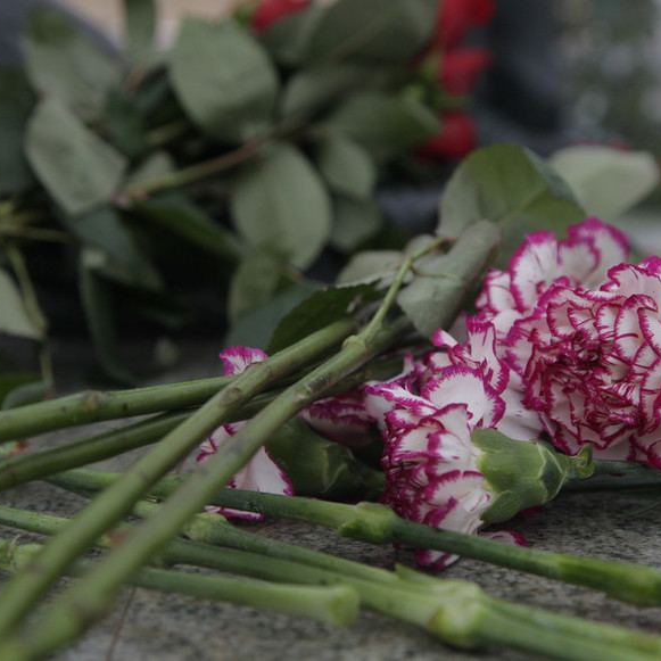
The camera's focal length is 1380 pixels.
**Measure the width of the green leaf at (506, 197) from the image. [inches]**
1.8 inches

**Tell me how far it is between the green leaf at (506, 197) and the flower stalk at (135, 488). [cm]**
21.3 centimeters

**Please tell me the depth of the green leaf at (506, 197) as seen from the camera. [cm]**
48.6 centimeters

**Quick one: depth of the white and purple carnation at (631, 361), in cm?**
38.6 centimeters

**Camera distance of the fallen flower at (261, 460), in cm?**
40.2 centimeters

